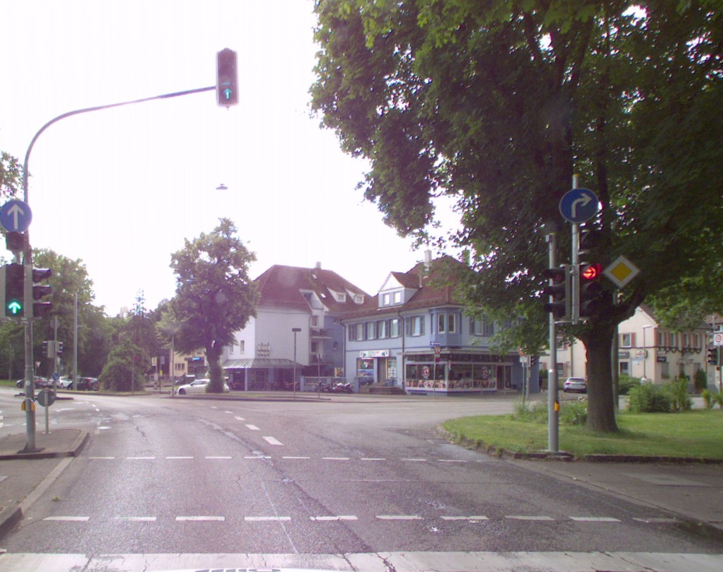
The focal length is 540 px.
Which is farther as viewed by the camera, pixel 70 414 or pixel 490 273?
pixel 70 414

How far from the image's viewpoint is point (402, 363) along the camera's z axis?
48.5 meters

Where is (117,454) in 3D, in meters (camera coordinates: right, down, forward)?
(-4.44, 3.00, 8.90)

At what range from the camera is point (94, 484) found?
6.33 meters

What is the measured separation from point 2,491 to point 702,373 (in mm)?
64204

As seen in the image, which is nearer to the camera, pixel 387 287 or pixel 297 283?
pixel 387 287

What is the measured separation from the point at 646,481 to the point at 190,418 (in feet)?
40.9

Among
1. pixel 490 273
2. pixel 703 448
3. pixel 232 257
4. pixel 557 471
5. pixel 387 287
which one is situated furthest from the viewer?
pixel 387 287

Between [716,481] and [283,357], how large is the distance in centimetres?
4959

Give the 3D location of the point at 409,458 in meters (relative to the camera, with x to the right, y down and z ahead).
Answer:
(0.81, 3.07, 9.91)

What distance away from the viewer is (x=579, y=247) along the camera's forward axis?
15.5 m

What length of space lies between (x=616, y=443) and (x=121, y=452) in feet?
34.1

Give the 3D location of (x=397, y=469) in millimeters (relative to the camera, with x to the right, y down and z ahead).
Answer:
(533, 2869, 8655)

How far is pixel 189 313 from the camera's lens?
34.7 meters

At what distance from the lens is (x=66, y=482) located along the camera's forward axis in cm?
624

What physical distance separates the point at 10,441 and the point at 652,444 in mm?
13762

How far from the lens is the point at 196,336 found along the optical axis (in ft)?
115

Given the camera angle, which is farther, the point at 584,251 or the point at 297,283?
the point at 297,283

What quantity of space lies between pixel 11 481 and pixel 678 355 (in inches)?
2426

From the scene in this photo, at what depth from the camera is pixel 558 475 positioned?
878cm

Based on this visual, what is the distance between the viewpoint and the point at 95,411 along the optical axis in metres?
19.1

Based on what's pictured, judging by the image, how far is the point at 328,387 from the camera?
4881 cm

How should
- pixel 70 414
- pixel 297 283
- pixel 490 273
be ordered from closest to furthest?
1. pixel 490 273
2. pixel 70 414
3. pixel 297 283
